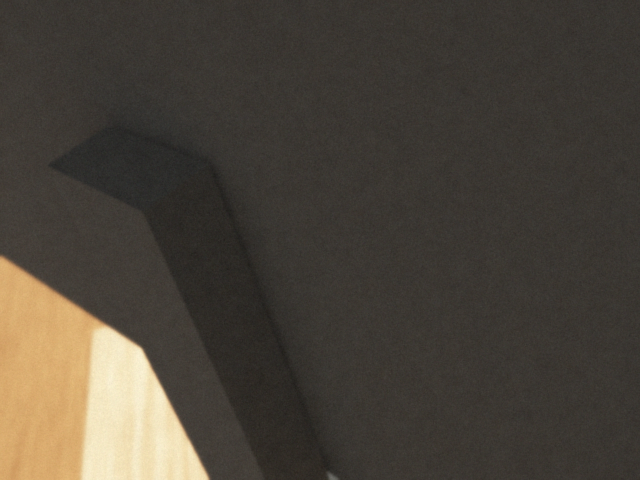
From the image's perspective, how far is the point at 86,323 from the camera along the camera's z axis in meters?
1.74

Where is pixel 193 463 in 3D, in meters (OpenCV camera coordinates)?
(-0.078, 0.138, 0.540)

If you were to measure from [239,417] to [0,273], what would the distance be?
1.79m

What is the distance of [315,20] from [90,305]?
0.995 feet

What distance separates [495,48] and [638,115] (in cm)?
2.8

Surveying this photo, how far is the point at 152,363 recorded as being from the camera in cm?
33.1

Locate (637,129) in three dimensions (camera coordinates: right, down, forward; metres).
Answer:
(0.052, -0.018, 0.143)

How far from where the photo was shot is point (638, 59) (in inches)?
5.30

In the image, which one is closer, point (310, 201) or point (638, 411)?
point (638, 411)

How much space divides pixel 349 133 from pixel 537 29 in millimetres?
63

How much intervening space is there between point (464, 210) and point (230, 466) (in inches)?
7.54

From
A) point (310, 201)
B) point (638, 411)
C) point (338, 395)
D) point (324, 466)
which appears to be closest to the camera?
point (638, 411)

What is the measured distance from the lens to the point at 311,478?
1.107 feet

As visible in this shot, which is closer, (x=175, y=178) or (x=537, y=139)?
(x=537, y=139)

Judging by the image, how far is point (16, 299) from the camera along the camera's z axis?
6.103 feet

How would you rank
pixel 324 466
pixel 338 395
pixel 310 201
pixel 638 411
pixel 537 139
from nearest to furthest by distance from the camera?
pixel 537 139, pixel 638 411, pixel 310 201, pixel 338 395, pixel 324 466

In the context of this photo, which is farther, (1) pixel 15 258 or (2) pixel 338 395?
(1) pixel 15 258

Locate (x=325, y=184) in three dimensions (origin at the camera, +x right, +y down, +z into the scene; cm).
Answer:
(0.1, -1.4, 22.0)

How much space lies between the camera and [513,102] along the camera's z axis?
158 mm

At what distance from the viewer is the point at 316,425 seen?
0.33 m

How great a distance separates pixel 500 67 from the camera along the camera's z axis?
0.510 feet

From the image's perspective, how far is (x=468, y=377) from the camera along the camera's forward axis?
0.23m

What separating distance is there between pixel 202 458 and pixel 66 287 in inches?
5.82
